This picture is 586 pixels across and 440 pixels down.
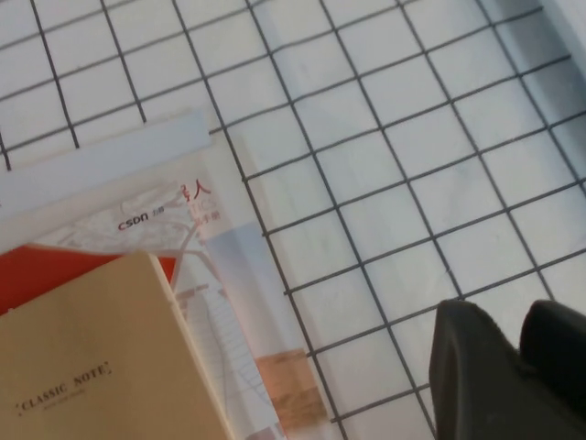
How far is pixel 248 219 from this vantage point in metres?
0.340

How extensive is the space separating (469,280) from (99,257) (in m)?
0.216

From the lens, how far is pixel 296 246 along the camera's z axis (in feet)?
1.121

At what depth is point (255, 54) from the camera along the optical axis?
37.7 cm

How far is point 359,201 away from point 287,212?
0.148 ft

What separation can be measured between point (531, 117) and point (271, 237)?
0.178 metres

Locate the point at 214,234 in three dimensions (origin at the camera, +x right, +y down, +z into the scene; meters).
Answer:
(-0.044, 0.004, 0.338)

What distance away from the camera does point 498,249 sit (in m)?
0.330

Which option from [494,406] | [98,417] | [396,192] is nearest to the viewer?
[494,406]

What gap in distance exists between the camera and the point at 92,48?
389mm

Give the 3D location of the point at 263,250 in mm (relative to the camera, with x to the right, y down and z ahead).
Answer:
(-15, 14, 336)

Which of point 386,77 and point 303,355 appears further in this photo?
point 386,77

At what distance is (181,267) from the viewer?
0.319 meters

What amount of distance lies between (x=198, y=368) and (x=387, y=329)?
0.111 meters

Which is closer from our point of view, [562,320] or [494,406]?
[494,406]

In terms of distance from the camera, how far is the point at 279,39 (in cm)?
37.8

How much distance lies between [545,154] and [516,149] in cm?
1.7

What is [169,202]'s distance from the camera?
1.079 feet

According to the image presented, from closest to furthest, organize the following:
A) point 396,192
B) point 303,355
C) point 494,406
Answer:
point 494,406
point 303,355
point 396,192

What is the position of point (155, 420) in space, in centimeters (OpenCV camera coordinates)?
(-6.9, 10.0, 29.1)

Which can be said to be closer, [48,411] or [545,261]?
[48,411]

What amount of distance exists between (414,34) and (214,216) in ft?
0.589

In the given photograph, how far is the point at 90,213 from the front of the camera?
34.1 centimetres
